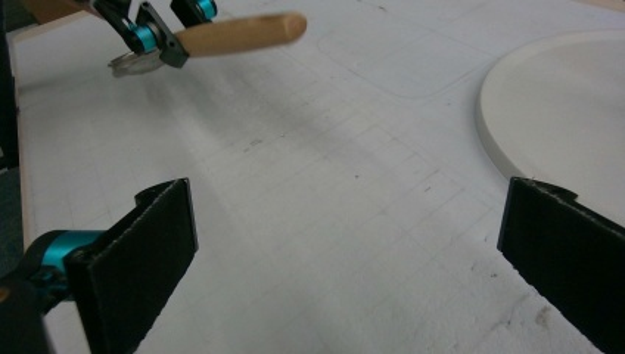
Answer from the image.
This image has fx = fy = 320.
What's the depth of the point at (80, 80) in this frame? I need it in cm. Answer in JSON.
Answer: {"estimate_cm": 34.1}
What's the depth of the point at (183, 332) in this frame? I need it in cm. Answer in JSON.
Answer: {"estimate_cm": 15.9}
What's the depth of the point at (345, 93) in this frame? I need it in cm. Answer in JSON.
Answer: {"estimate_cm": 26.5}
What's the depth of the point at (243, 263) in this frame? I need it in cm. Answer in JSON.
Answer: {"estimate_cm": 17.9}
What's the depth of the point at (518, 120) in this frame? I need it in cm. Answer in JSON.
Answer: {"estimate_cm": 20.6}
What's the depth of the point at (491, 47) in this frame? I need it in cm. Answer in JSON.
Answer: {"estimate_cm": 28.1}
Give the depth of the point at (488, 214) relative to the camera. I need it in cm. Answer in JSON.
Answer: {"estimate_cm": 17.8}
